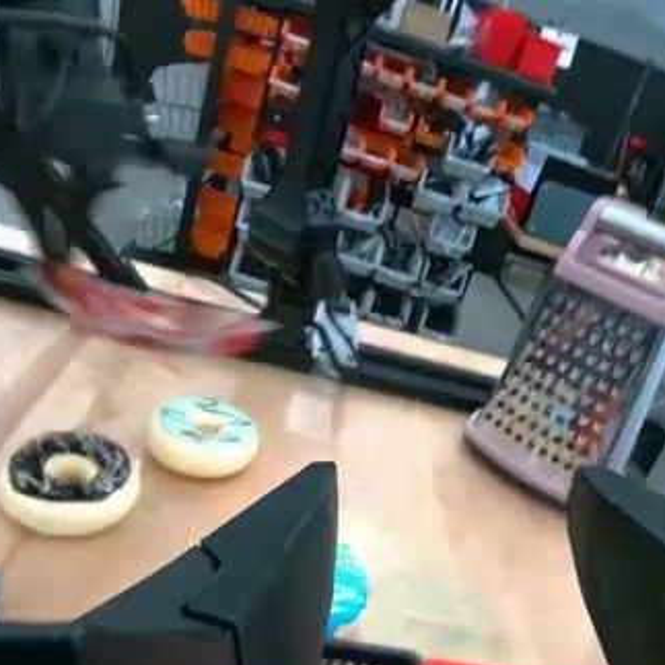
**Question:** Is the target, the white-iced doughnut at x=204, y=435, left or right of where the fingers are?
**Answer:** Left

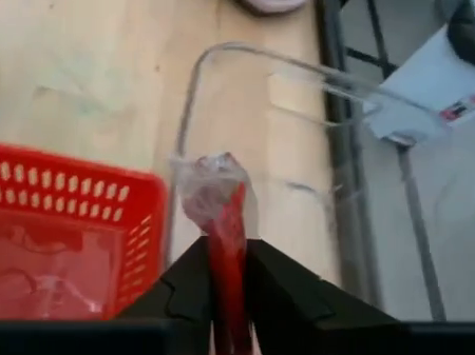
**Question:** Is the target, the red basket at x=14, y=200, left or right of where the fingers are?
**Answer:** Left

